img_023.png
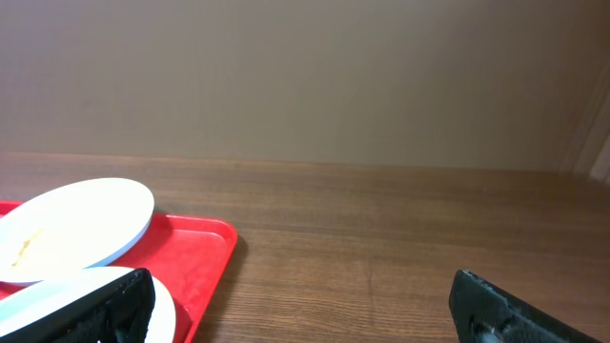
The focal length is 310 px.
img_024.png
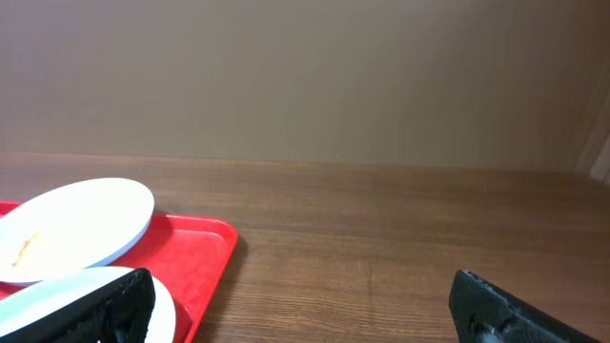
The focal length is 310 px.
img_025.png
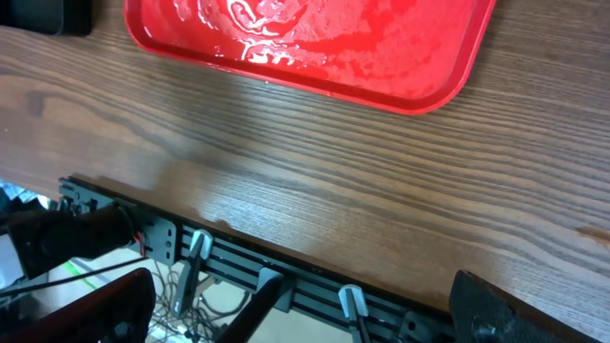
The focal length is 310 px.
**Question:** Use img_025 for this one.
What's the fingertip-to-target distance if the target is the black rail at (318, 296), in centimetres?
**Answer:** The black rail at (318, 296) sits 30.4 cm from the gripper's fingertips.

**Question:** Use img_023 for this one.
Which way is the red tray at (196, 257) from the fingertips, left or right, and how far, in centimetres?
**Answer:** The left/right displacement of the red tray at (196, 257) relative to the tool tip is 12.7 cm left.

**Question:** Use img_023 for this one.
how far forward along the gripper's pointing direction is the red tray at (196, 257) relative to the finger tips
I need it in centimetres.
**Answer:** The forward offset of the red tray at (196, 257) from the gripper's fingertips along the gripper's axis is 21.5 cm.

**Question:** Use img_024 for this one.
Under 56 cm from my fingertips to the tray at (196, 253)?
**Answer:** Yes

